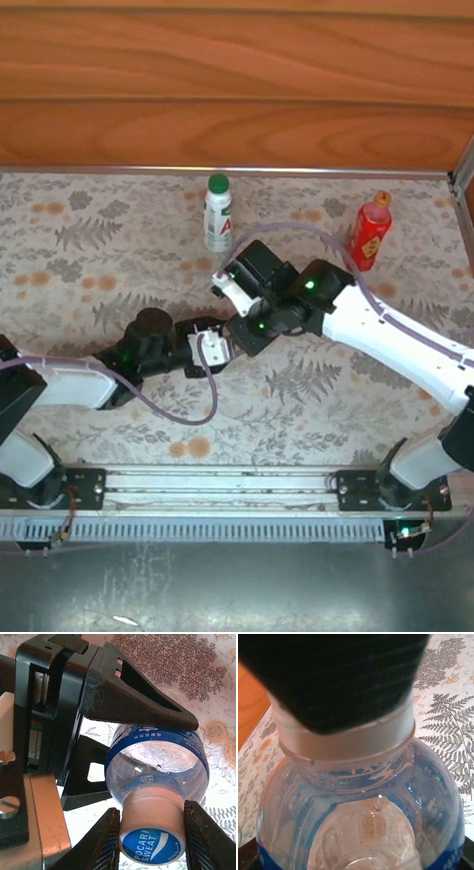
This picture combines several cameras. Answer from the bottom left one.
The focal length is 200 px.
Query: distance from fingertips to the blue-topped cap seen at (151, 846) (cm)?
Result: 1.4 cm
